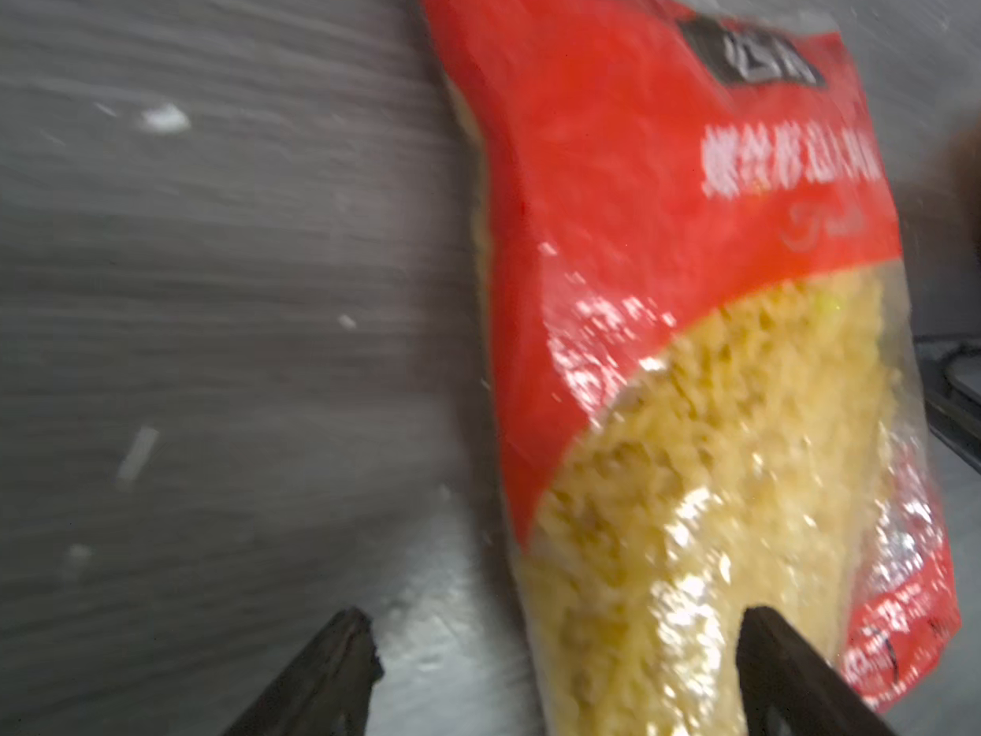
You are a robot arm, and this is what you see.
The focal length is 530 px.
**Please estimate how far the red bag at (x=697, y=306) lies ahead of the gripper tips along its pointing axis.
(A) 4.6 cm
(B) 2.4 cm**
(A)

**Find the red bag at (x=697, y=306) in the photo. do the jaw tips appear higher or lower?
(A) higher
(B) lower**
(B)

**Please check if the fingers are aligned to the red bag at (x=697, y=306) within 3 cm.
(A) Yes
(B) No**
(B)

